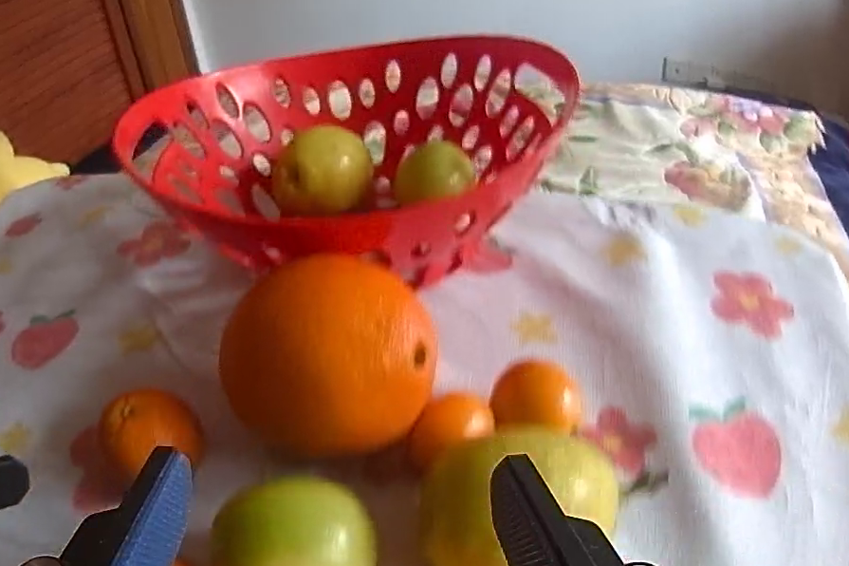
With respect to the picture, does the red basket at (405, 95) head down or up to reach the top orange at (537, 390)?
Down
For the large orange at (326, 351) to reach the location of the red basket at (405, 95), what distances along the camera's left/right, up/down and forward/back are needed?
5.0 cm to the right; 16.1 cm up; 19.6 cm forward
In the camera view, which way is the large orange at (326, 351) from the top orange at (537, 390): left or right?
Left
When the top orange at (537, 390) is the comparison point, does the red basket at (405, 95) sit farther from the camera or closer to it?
Farther
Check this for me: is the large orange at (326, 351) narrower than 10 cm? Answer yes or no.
Yes
